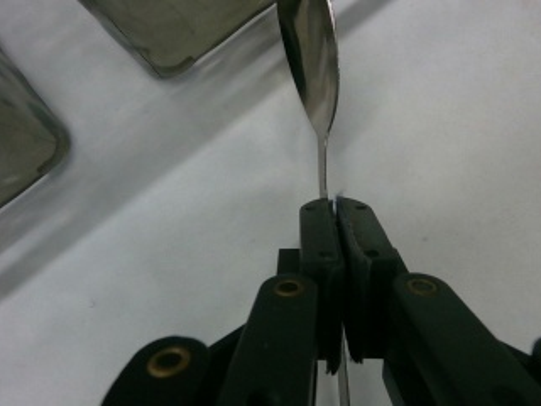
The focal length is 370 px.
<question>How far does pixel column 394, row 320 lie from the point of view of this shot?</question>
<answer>65 mm</answer>
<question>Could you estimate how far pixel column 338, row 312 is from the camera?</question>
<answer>73 mm</answer>
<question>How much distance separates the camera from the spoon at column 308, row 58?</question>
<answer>95 mm</answer>
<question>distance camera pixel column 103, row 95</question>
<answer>132 mm</answer>
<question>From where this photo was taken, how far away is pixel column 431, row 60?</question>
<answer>124 mm</answer>
